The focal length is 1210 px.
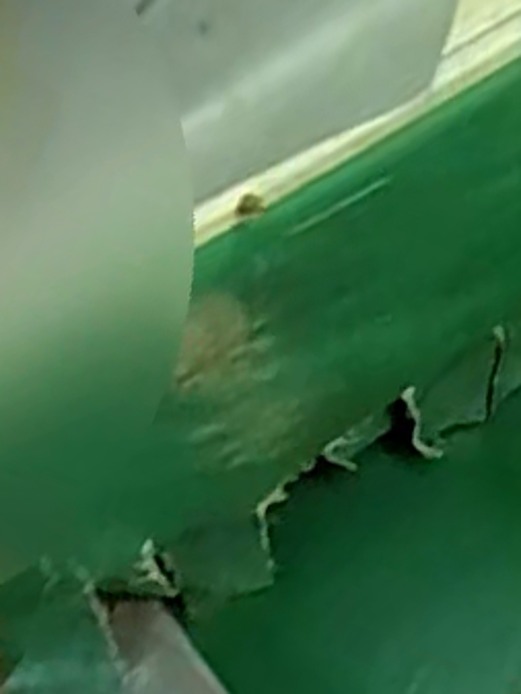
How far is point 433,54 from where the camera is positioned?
0.619 metres

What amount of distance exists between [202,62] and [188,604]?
1.406 feet

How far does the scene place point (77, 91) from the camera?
582mm

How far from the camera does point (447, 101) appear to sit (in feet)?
2.124

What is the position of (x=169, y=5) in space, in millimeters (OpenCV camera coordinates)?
(-41, -156, 570)

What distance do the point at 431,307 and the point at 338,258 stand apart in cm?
11.4

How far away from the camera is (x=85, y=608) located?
75.5cm

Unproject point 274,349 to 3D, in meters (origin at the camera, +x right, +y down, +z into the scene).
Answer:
(0.008, 0.001, 0.687)

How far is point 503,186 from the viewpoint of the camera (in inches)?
28.88

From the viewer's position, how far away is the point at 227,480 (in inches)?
28.81

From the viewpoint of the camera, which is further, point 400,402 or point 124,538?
point 400,402

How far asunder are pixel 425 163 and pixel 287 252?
9.6cm

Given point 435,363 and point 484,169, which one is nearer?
point 484,169

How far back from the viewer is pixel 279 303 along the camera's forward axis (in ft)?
2.194

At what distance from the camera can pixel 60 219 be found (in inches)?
23.42

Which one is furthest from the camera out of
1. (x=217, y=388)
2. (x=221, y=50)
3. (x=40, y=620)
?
(x=40, y=620)

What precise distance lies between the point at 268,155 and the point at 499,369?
1.101 ft

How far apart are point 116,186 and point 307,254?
0.438 ft

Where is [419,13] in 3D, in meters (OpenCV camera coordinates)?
(0.078, -0.164, 0.599)

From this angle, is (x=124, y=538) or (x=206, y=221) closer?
(x=206, y=221)

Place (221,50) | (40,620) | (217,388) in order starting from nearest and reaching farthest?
(221,50), (217,388), (40,620)

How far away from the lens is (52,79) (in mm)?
585

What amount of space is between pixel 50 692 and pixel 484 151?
424mm
